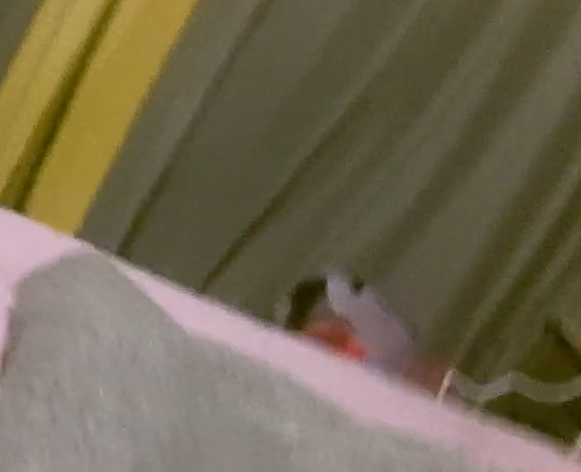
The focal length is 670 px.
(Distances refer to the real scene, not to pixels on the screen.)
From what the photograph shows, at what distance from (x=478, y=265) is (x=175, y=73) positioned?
0.801 metres

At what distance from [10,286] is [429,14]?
1046 millimetres

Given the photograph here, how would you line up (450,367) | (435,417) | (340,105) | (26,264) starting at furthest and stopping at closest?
1. (450,367)
2. (340,105)
3. (435,417)
4. (26,264)

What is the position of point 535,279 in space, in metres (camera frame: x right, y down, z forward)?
(0.595, 0.082, 1.538)

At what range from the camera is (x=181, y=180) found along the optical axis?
47.53 inches

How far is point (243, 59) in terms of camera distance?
114.5 centimetres

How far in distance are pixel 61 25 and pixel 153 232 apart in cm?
42.6

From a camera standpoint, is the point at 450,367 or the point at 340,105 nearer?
the point at 340,105

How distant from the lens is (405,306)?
1477 mm

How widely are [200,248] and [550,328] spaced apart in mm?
908

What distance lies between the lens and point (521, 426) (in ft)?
4.541

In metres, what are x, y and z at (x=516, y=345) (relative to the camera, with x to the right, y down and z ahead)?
(0.576, 0.252, 1.605)

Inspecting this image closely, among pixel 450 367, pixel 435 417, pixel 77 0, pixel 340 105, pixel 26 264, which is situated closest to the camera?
pixel 26 264

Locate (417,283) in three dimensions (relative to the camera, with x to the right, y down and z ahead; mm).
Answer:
(282, 99, 1462)

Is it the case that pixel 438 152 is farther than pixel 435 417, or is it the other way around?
pixel 438 152

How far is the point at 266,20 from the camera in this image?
1.129 m

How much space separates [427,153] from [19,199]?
0.797m

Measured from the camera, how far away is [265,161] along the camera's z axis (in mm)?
1240

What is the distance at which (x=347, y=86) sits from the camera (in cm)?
122.3

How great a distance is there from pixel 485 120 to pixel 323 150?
35.8 cm

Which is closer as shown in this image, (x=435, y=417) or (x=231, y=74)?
(x=435, y=417)

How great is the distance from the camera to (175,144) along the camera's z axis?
3.844ft

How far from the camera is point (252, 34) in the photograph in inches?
44.57
